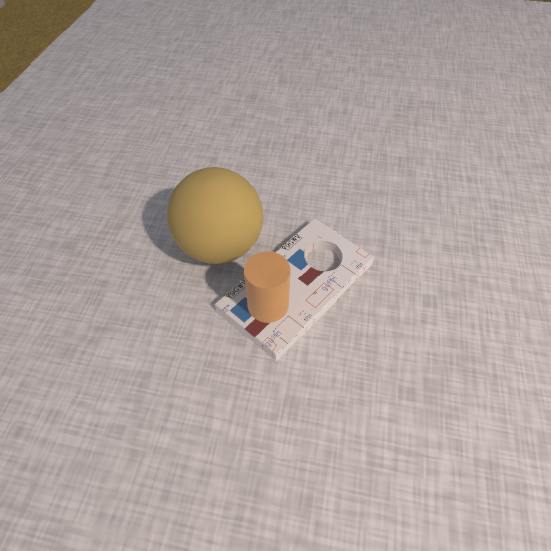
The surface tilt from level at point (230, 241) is 78°.
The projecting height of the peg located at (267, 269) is 0.042 m.
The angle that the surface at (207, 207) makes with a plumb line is 55°.
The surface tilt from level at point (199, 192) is 20°.
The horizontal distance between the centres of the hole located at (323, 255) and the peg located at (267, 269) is 0.061 m.
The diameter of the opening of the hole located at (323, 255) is 0.030 m.
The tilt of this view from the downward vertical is 36°.
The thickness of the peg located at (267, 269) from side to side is 0.030 m.
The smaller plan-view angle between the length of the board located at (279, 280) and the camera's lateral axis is 48°.
